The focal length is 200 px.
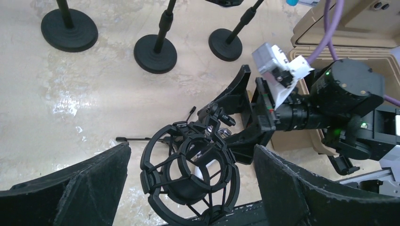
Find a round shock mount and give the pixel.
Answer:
(191,174)

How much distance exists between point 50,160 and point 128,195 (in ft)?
0.527

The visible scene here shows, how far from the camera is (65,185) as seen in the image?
0.076 meters

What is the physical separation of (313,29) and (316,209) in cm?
45.5

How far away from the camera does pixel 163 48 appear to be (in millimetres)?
521

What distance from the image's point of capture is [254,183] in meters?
0.519

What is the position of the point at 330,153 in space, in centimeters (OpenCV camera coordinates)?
(26.1, 7.8, 41.4)

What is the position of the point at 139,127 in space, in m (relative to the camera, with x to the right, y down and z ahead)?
(-0.143, 0.030, 0.458)

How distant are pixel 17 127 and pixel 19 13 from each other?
255 mm

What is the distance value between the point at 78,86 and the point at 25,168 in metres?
0.181

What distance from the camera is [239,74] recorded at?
1.039 feet

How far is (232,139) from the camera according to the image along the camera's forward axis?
0.936ft

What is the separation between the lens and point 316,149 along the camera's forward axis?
0.429 m

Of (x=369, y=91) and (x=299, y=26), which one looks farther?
(x=299, y=26)

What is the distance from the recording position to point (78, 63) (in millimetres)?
450

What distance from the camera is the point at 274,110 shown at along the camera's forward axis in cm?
26.2

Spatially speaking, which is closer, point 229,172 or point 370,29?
point 229,172
